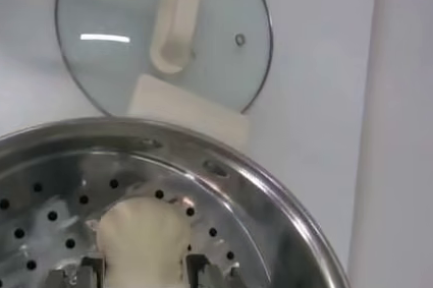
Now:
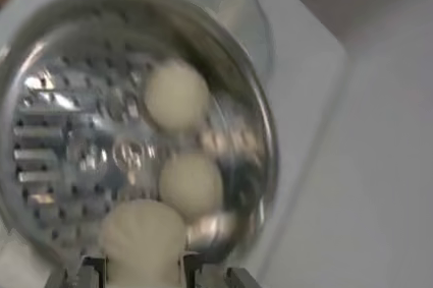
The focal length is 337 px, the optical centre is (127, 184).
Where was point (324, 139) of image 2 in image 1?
[378, 94]
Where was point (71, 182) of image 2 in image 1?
out of view
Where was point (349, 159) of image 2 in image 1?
[424, 105]
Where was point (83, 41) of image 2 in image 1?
out of view
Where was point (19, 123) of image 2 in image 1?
out of view
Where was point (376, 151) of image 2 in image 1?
out of view
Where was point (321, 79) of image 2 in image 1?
[347, 7]
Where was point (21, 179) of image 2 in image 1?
out of view
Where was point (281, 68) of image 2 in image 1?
[285, 22]
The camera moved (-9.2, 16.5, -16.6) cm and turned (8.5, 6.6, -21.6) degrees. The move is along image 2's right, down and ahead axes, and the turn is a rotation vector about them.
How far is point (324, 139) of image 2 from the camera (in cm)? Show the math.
In image 1: (378, 94)
Lens distortion: small
Without the rotation = (378, 94) rotated by (-8.5, -6.6, 21.6) degrees = (326, 232)
Shift in y = 232 - 139 = 93 px
Pixels from centre = 232 - 184 = 48 px
Depth = (focal length × move down - pixels from centre × move ahead) / shift = (337 × 16.5 - 48 × (-16.6)) / 93 = (5560.5 - (-796.8)) / 93 = 6357.3 / 93 = 68.4 cm
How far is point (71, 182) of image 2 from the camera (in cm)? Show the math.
In image 1: out of view, so can't triangulate
Estimated depth ≈ 34.9 cm
